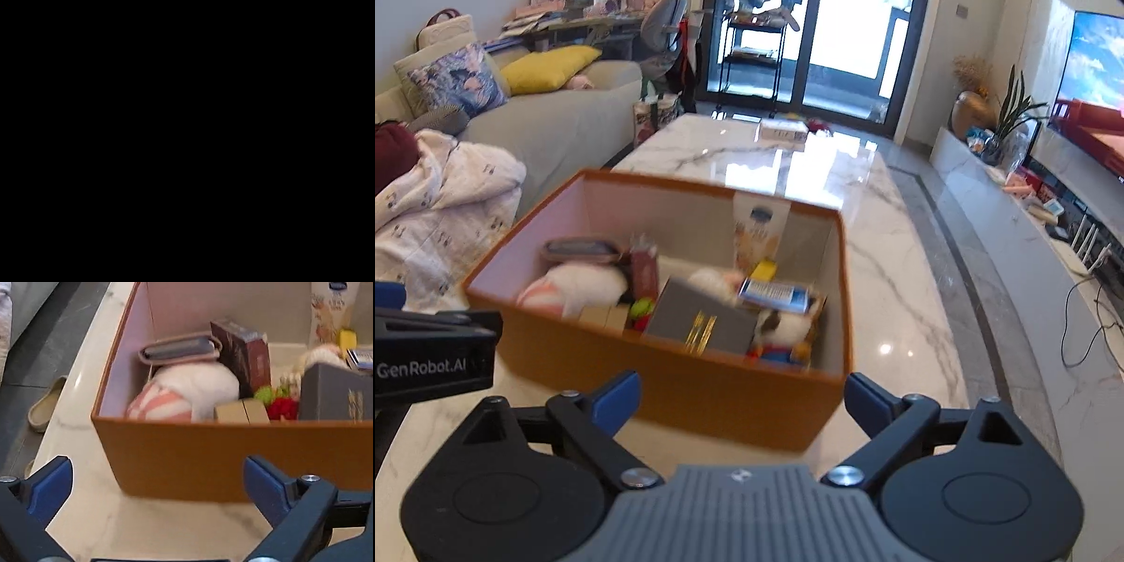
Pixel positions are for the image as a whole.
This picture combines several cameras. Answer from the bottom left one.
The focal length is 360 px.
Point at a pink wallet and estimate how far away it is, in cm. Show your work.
Pixel: (179, 351)
Edge pixels: (139, 356), (221, 345)
Span in pixels = √((221 − 139)² + (356 − 345)²) = 83 px
Physical span ≈ 7.9 cm
Distance = focal length × physical span ÷ span in pixels = 360 × 7.9 ÷ 83 = 34.3 cm
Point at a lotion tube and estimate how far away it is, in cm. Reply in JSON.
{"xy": [332, 309], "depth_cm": 35.7}
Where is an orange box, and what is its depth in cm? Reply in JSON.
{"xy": [284, 453], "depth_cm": 22.5}
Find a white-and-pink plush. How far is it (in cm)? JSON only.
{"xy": [184, 391], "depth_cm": 30.3}
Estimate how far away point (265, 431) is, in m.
0.21
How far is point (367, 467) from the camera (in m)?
0.22
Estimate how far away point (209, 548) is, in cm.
27.0
